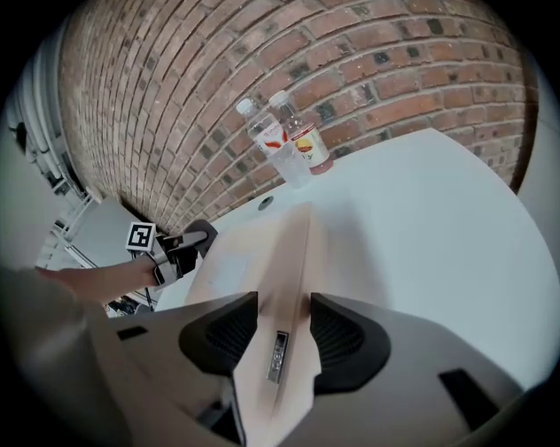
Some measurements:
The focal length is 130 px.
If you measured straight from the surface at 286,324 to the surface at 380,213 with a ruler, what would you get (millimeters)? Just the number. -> 178
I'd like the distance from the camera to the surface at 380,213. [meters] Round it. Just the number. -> 0.16
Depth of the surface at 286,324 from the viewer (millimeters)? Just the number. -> 88
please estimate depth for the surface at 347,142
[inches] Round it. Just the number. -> 11
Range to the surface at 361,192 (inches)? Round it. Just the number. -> 8
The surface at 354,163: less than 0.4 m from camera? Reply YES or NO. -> YES
